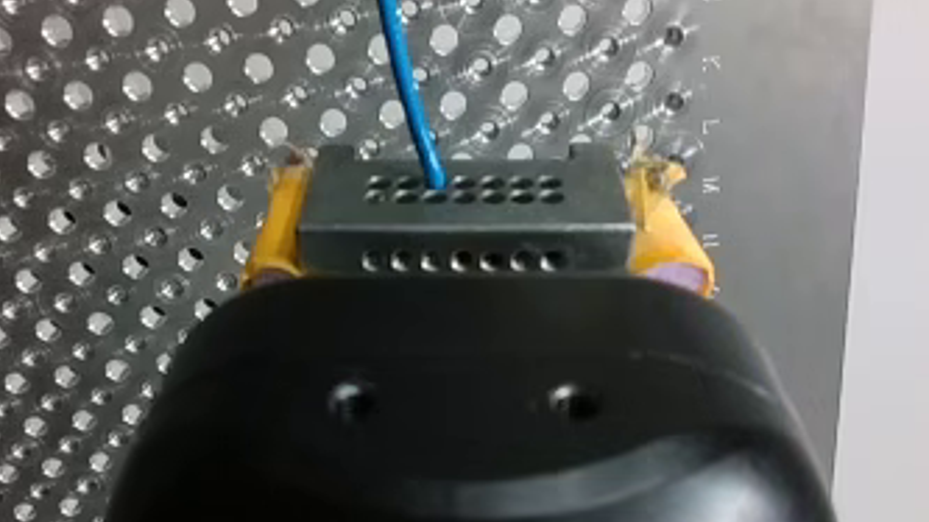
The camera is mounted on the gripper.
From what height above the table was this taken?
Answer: 28.1 cm
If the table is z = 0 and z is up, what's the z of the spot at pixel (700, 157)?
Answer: 0.0 cm
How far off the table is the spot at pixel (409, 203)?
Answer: 17.0 cm
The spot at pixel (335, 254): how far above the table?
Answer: 17.4 cm
